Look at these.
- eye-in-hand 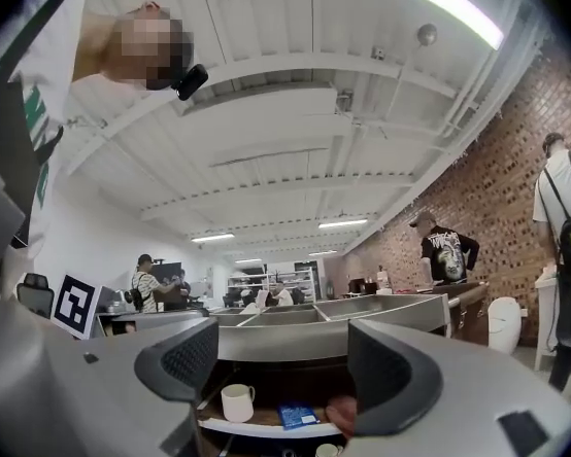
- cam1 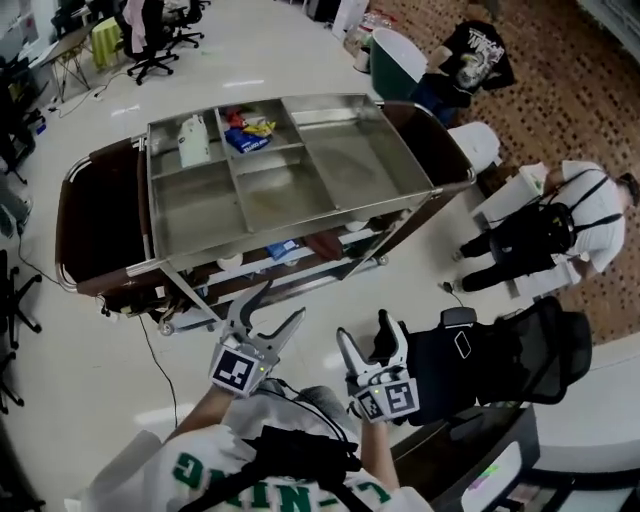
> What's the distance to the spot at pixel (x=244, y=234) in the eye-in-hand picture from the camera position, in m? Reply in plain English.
The spot at pixel (x=244, y=234) in the eye-in-hand picture is at a depth of 4.41 m.
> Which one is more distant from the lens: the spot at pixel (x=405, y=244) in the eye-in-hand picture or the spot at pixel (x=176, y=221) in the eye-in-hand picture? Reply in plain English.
For the spot at pixel (x=405, y=244) in the eye-in-hand picture versus the spot at pixel (x=176, y=221) in the eye-in-hand picture, the deeper object is the spot at pixel (x=176, y=221) in the eye-in-hand picture.
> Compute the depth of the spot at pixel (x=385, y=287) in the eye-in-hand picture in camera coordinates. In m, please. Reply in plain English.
The range from the camera to the spot at pixel (x=385, y=287) in the eye-in-hand picture is 3.54 m.
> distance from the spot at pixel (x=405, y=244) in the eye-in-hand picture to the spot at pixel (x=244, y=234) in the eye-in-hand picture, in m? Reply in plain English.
In the real scene, the spot at pixel (x=405, y=244) in the eye-in-hand picture and the spot at pixel (x=244, y=234) in the eye-in-hand picture are separated by 4.11 m, point to point.
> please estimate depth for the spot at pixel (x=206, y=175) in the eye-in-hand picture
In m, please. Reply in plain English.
The distance between the camera and the spot at pixel (x=206, y=175) in the eye-in-hand picture comes out to 2.33 m.
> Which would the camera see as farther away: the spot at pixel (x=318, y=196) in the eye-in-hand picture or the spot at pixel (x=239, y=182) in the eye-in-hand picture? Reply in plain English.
Of the spot at pixel (x=318, y=196) in the eye-in-hand picture and the spot at pixel (x=239, y=182) in the eye-in-hand picture, the one farther from the camera is the spot at pixel (x=318, y=196) in the eye-in-hand picture.
